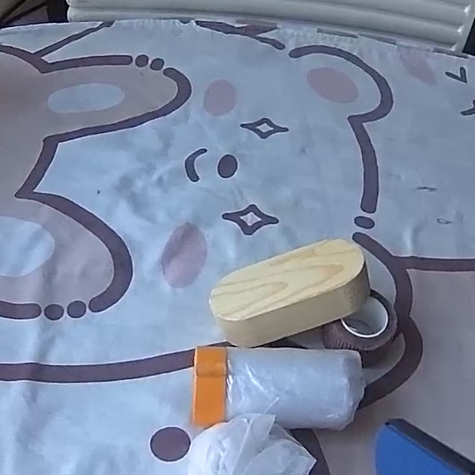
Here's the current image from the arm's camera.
* **the wooden block at pixel <298, 290> real-world length (metres):** 0.09
* **true width of the wooden block at pixel <298, 290> (metres):** 0.05
* **direct distance the wooden block at pixel <298, 290>–the brown tape roll at pixel <369, 332> (metres):** 0.05
* **more remote of the wooden block at pixel <298, 290> and the bear-print cloth at pixel <30, 264>:** bear-print cloth
